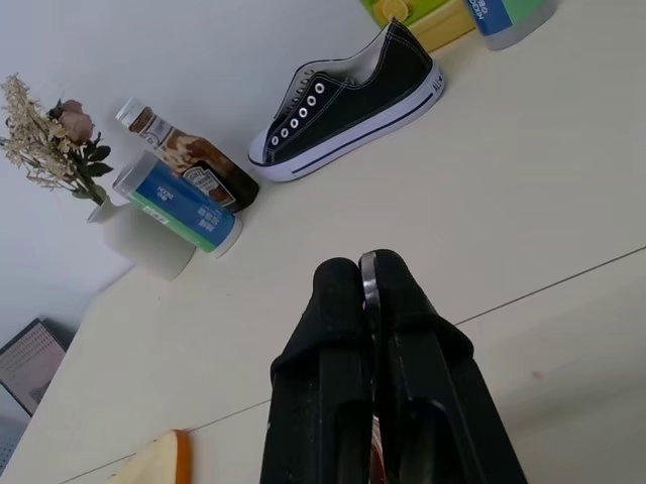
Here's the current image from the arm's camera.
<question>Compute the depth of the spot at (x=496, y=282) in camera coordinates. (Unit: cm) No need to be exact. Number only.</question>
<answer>23</answer>
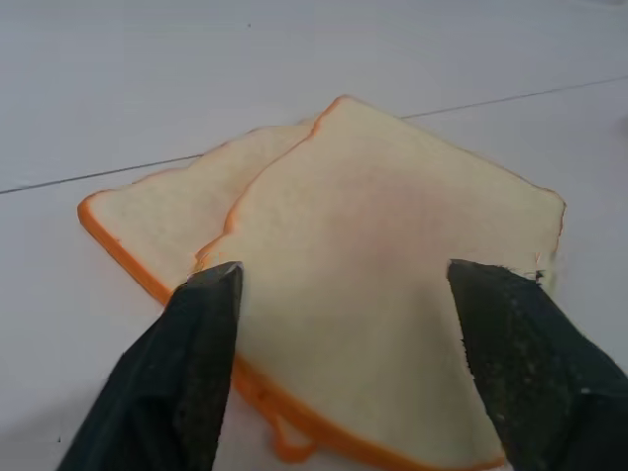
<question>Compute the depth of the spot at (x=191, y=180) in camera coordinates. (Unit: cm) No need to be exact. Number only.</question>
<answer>15</answer>
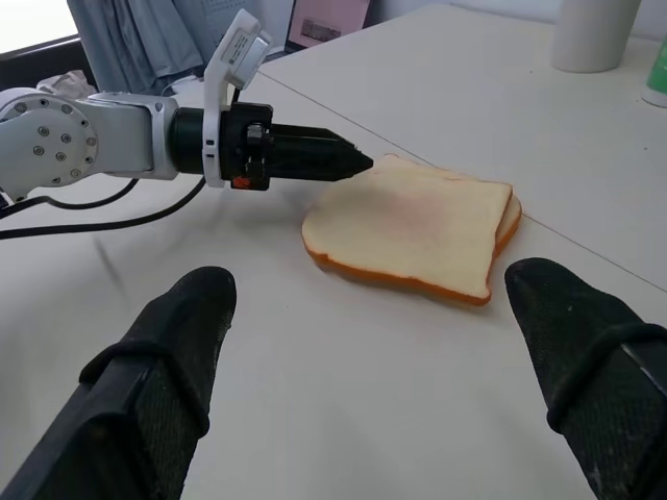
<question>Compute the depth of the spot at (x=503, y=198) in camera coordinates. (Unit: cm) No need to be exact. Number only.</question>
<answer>30</answer>
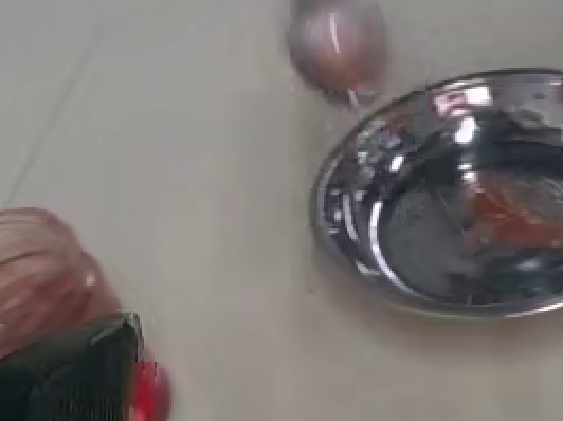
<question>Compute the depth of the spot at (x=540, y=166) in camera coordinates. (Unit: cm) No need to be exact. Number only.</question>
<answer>33</answer>
